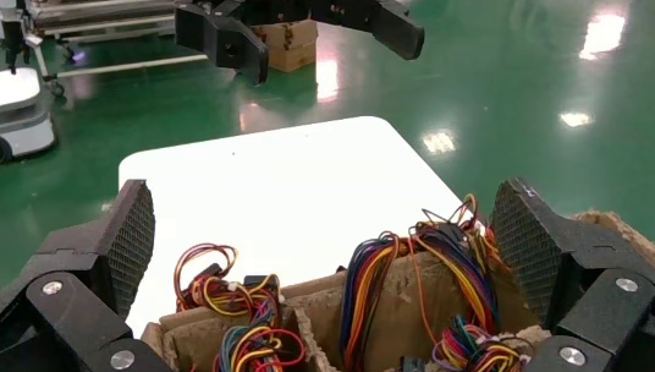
1. is the point at column 202, row 175 more distant from the lens than the point at column 39, row 167
Reply YES or NO.
NO.
2. How far is the point at column 464, row 312 from me, looking through this camera? No need to be exact.
0.4 m.
3. Does the point at column 223, row 96 sit beyond the 1.9 m mark from the camera? Reply YES or NO.
YES.
